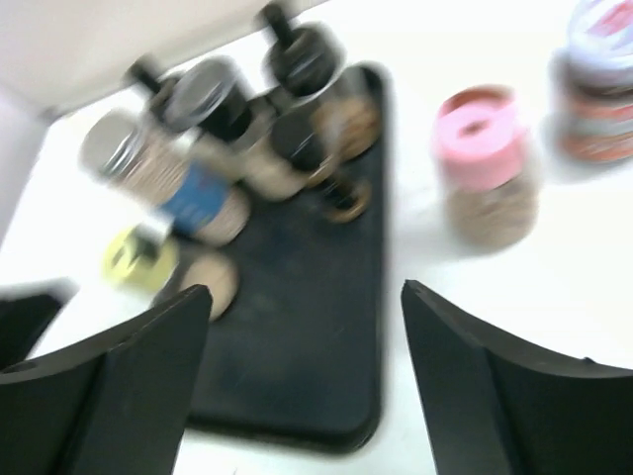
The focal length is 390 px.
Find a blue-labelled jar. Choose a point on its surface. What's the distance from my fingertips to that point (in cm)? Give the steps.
Where the fingertips would meet: pixel (305, 291), depth ≈ 14.9 cm
Blue-labelled jar: pixel (131, 153), depth ≈ 28.5 cm
Forward = object depth - fingertip depth = 28.5 - 14.9 = 13.6 cm
Right of the fingertips ≈ -13.3 cm
Down from the fingertips ≈ -8.3 cm
Straight-line distance = sqrt(forward^2 + right^2 + down^2) = sqrt(13.6^2 + (-13.3)^2 + (-8.3)^2) = 20.8 cm
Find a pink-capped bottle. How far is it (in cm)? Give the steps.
Location: (491, 180)
Edge pixels: (443, 175), (528, 159)
Apparent span = sqrt((528 - 443)^2 + (175 - 159)^2) = 86 px
Real span ≈ 4.6 cm
Distance = focal length * real span / apparent span = 390 * 4.6 / 86 = 20.9 cm
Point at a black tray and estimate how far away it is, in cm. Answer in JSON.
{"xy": [291, 368], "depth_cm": 31.6}
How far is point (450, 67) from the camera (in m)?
0.354
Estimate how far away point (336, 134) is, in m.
0.341
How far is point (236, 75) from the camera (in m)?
0.284
